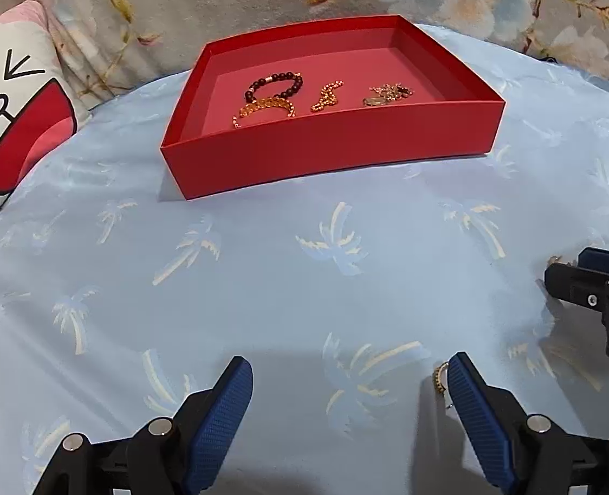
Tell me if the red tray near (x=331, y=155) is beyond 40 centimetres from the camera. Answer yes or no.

no

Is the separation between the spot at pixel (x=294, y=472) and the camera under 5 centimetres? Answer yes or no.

no

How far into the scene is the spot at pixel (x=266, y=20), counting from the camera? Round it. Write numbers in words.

thirty-nine centimetres

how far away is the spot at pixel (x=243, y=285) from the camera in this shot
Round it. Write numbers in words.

seventeen centimetres

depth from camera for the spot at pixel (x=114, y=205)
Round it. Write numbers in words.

twenty-five centimetres

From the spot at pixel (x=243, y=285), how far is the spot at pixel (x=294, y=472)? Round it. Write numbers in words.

ten centimetres

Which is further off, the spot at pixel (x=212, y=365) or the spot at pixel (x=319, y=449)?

the spot at pixel (x=212, y=365)

